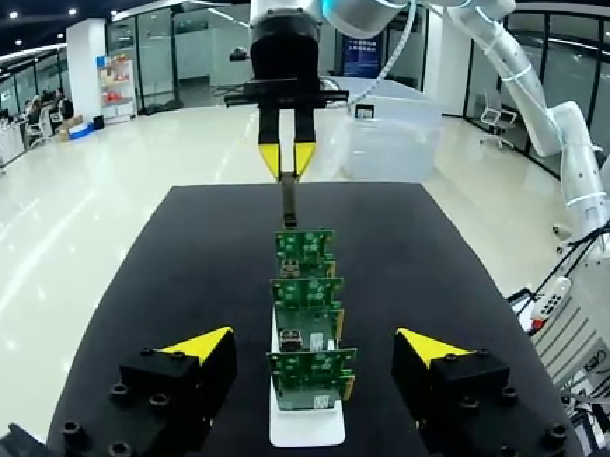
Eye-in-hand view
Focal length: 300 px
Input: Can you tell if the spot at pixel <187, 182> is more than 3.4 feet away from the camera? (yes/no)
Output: yes
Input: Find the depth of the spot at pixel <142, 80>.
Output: 15.4 feet
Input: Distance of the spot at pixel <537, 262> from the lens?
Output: 5.3 feet
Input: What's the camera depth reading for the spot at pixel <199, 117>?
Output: 14.8 feet
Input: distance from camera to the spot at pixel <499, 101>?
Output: 12.2 feet
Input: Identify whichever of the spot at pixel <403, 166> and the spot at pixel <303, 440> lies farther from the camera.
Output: the spot at pixel <403, 166>
